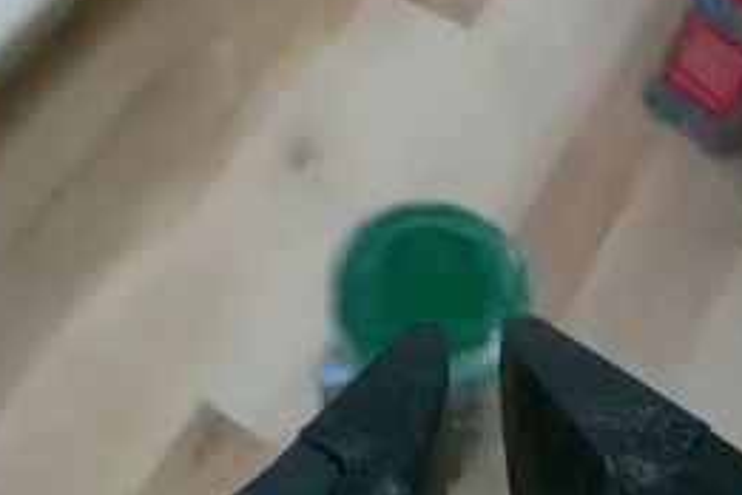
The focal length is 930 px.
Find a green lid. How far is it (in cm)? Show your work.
Position in the image: (430, 265)
Opposite edges: (335, 268), (527, 308)
Size in the image = √((527 − 335)² + (308 − 268)²) = 196 px
True size ≈ 4.3 cm
Distance = focal length × true size / size in the image = 930 × 4.3 / 196 = 20.4 cm
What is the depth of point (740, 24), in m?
0.298
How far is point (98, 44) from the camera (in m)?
0.368
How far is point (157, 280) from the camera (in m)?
0.319
